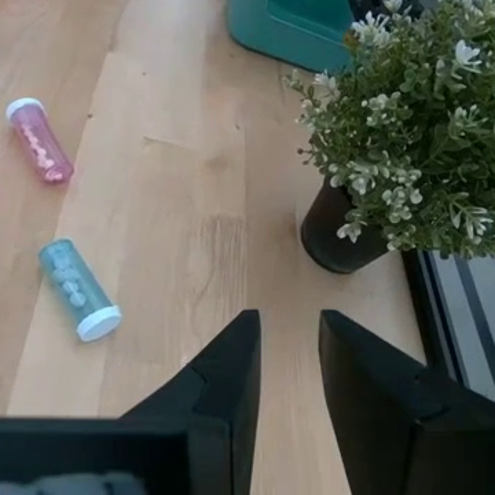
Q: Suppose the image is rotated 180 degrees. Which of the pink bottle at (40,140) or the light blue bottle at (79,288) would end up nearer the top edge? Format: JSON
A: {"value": "the light blue bottle"}
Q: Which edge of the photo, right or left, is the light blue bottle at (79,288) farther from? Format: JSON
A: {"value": "right"}
